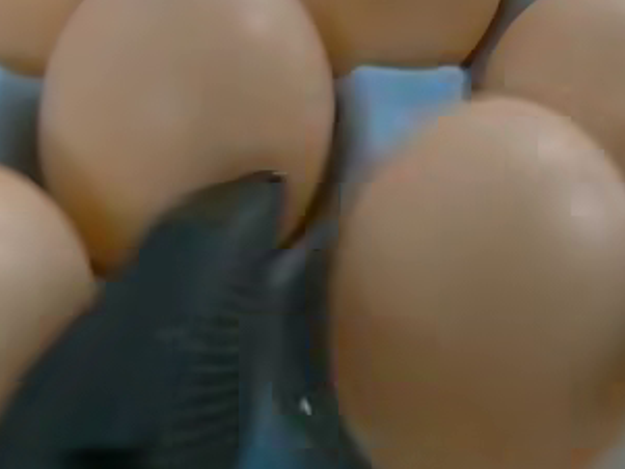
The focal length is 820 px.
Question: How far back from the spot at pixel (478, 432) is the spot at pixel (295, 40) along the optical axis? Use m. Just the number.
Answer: 0.026

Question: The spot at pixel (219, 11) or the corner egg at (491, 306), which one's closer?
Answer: corner egg at (491, 306)

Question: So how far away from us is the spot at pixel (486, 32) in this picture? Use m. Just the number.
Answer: 0.131

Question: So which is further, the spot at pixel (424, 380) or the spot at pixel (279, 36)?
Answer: spot at pixel (279, 36)

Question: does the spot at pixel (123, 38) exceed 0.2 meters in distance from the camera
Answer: No

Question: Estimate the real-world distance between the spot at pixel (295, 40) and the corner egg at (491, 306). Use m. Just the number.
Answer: 0.048

